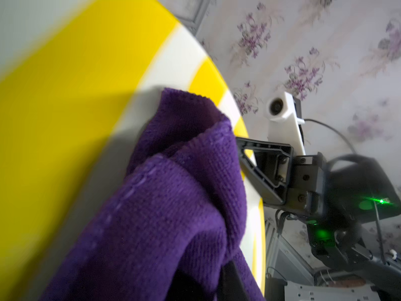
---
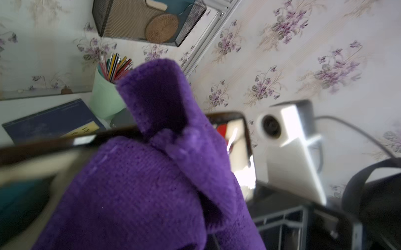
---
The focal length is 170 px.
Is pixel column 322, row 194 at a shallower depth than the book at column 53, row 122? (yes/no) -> yes
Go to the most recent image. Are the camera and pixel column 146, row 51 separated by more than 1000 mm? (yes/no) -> no
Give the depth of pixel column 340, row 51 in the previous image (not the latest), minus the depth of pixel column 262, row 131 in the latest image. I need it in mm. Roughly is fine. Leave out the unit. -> 288
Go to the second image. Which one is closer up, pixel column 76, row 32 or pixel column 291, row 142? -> pixel column 291, row 142
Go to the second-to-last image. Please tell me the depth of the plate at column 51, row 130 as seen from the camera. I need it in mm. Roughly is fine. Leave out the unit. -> 59
